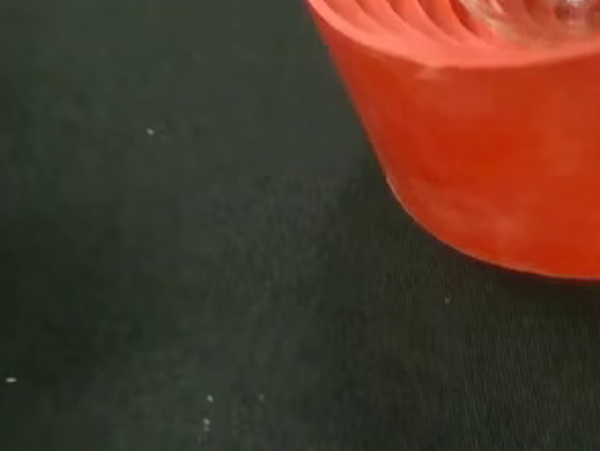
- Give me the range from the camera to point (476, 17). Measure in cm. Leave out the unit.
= 20.4
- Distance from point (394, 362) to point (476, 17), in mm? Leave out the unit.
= 58
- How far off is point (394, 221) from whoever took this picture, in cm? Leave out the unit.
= 22.4
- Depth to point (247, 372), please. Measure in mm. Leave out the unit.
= 213
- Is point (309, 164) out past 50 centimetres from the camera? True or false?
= False.
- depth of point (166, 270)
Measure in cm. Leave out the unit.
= 23.6
